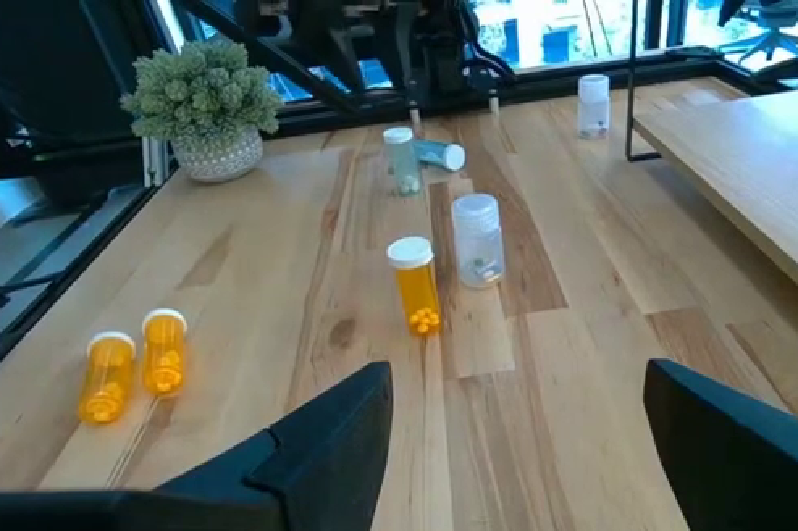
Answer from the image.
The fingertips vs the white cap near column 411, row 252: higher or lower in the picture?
lower
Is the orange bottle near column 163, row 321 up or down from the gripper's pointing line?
down
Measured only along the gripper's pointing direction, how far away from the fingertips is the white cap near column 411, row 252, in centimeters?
20.7 centimeters
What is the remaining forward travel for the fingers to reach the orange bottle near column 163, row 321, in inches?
8.9 inches
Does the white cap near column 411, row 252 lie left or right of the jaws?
left
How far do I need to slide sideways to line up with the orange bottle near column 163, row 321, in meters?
left: 0.223 meters
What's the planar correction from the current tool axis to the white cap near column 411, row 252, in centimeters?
left: 5.1 centimeters, then down: 3.3 centimeters
